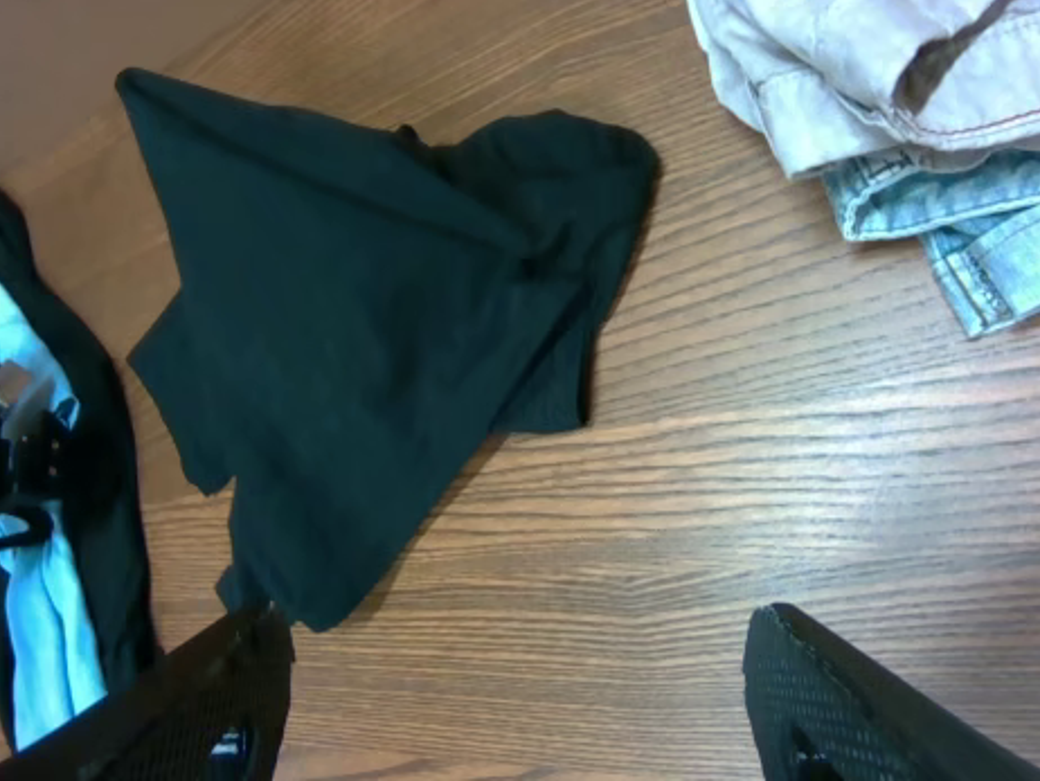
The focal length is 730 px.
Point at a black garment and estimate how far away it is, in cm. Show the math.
Position in the image: (404, 266)
Edges: (337, 622), (386, 134)
Span in the image = √((386 − 337)² + (622 − 134)²) = 490 px
Real span ≈ 28.1 cm
Depth = focal length × real span / span in the image = 730 × 28.1 / 490 = 41.9 cm
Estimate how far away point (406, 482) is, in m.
0.425
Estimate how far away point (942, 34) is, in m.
0.227
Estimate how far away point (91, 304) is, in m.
0.638
